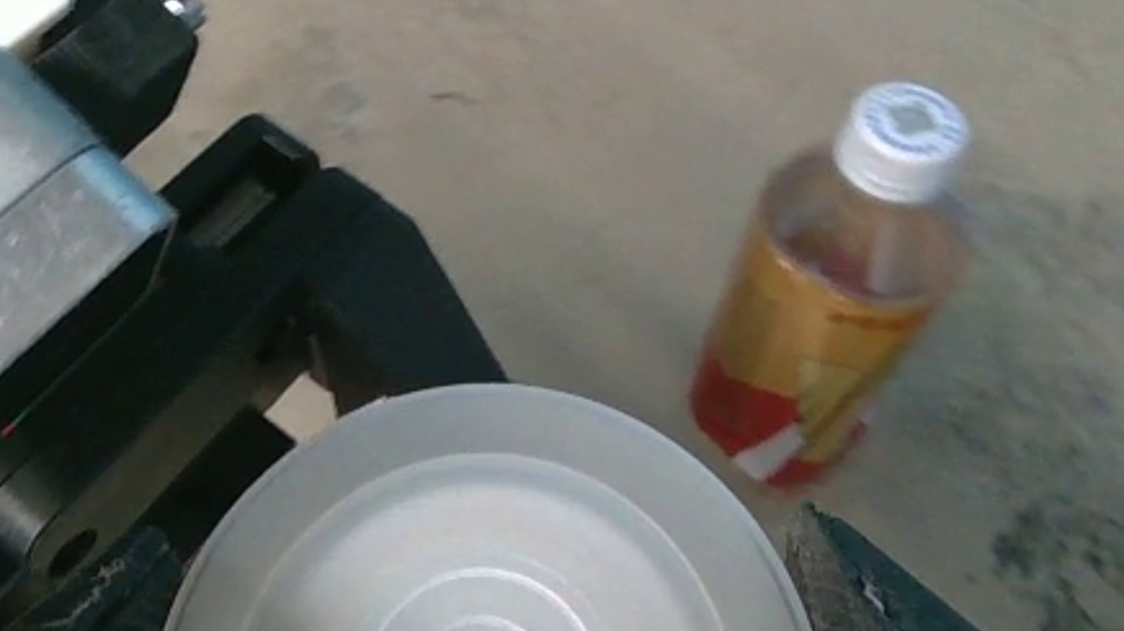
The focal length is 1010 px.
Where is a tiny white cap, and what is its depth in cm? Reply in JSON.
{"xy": [901, 145], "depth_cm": 27.0}
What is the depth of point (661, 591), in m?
0.087
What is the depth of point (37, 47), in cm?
9.7
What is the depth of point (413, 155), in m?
0.518
